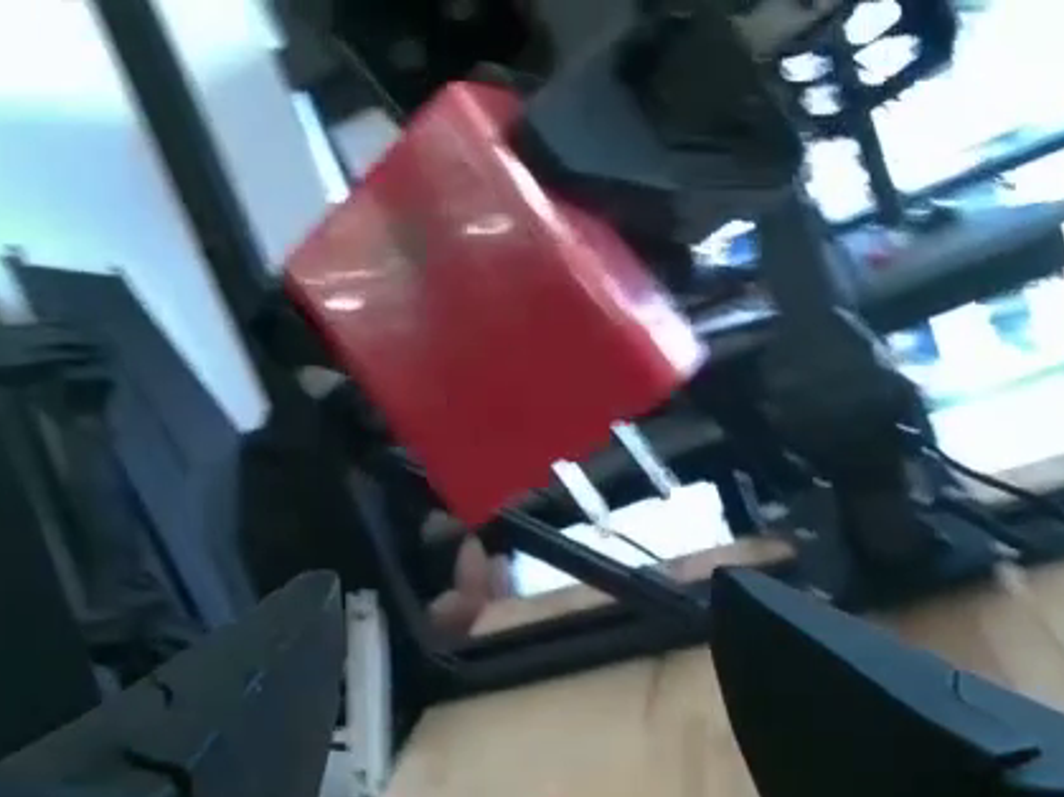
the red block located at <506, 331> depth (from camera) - 0.127 m
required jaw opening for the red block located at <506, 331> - 0.047 m
